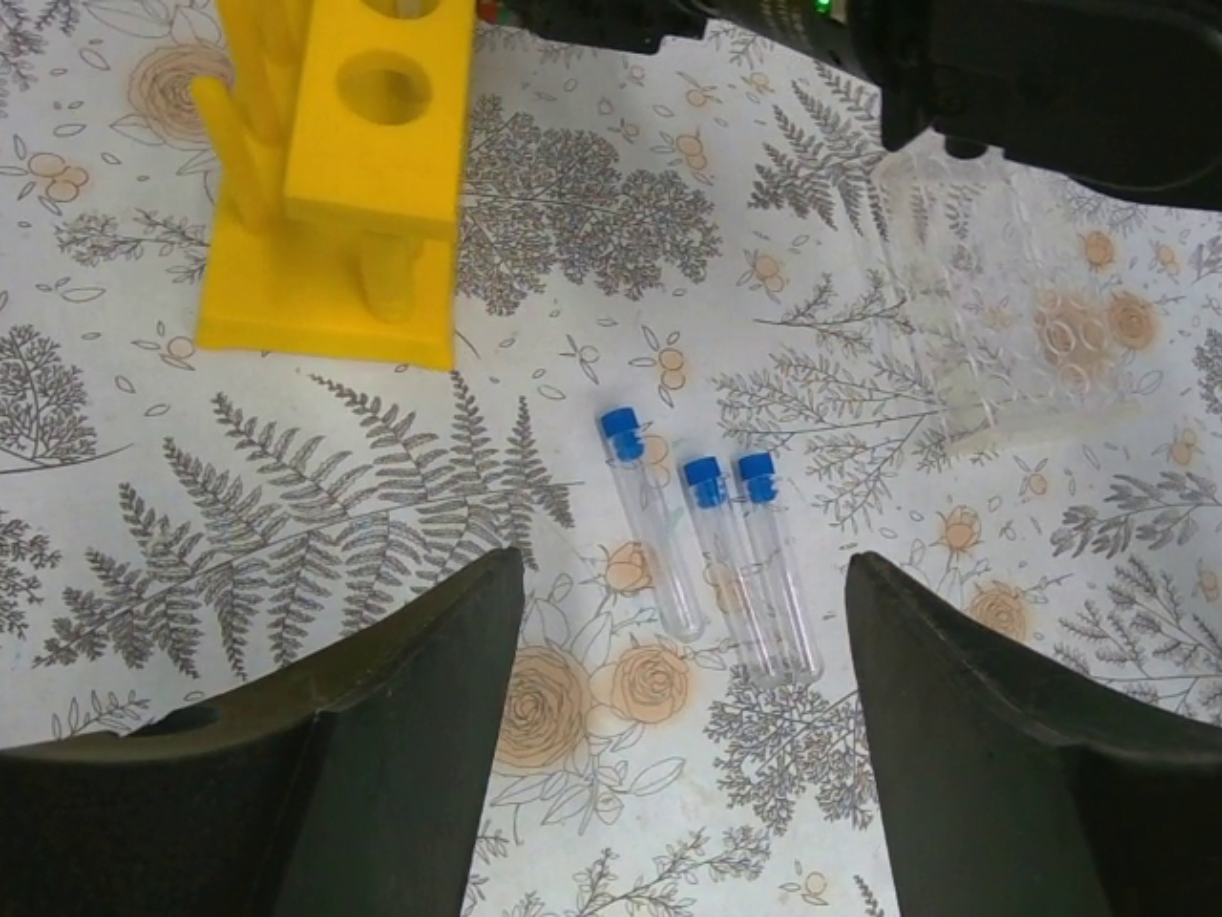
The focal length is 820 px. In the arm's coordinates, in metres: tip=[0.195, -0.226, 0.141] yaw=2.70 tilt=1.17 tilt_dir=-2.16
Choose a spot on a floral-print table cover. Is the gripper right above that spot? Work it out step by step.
Floral-print table cover: pixel (174, 507)
Where the gripper would land: (560, 627)
Error right in the image ~ -0.119 m
Error up in the image ~ 0.032 m
Image right, in the arm's axes = (cos(yaw), sin(yaw)) = (cos(2.70), sin(2.70)) = (-0.904, 0.427)
Image up, in the arm's axes = (-sin(yaw), cos(yaw)) = (-0.427, -0.904)
Move = error right * image right + error up * image up = -0.119 * (-0.904, 0.427) + 0.032 * (-0.427, -0.904) = (0.094, -0.080) m
New position = tip + move = (0.195, -0.226) + (0.094, -0.080) = (0.289, -0.306) m
Distance to move = sqrt(0.094**2 + (-0.080)**2) = 0.123 m
Lined up (within 0.02 m)? 0.123 >= 0.02, so no
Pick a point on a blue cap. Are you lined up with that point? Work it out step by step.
Blue cap: pixel (703, 472)
Where the gripper would land: (560, 627)
Error right in the image ~ 0.047 m
Error up in the image ~ 0.055 m
Image right, in the arm's axes = (cos(yaw), sin(yaw)) = (cos(2.70), sin(2.70)) = (-0.904, 0.427)
Image up, in the arm's axes = (-sin(yaw), cos(yaw)) = (-0.427, -0.904)
Move = error right * image right + error up * image up = 0.047 * (-0.904, 0.427) + 0.055 * (-0.427, -0.904) = (-0.066, -0.030) m
New position = tip + move = (0.195, -0.226) + (-0.066, -0.030) = (0.129, -0.256) m
Distance to move = sqrt((-0.066)**2 + (-0.030)**2) = 0.072 m
Lined up (within 0.02 m)? 0.072 >= 0.02, so no
